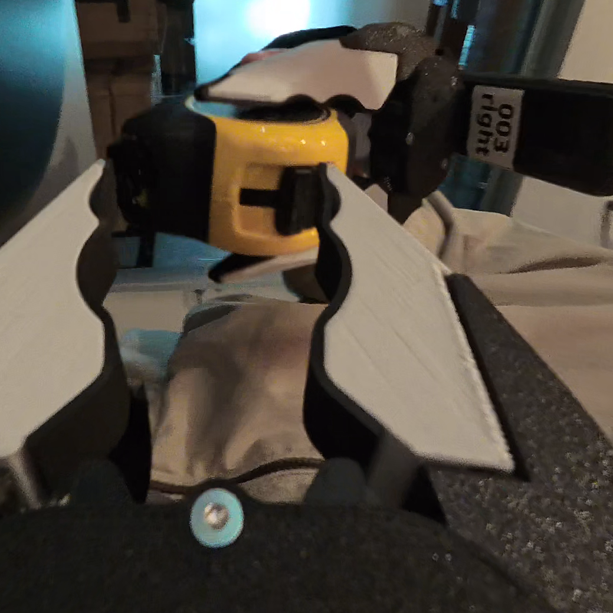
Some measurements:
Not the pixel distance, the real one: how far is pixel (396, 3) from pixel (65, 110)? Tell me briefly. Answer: approx 2901 millimetres
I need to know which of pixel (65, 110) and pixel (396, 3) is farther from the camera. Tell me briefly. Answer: Probably pixel (396, 3).
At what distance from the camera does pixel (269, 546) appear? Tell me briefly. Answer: Roughly 56 millimetres from the viewpoint.
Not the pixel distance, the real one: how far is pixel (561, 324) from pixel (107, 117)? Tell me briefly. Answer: 1962 millimetres or so.
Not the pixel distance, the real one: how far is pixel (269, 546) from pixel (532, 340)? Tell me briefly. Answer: Just about 329 millimetres.
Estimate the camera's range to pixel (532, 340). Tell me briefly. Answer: Looks like 351 millimetres.
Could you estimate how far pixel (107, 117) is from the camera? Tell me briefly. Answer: Approximately 1821 millimetres.
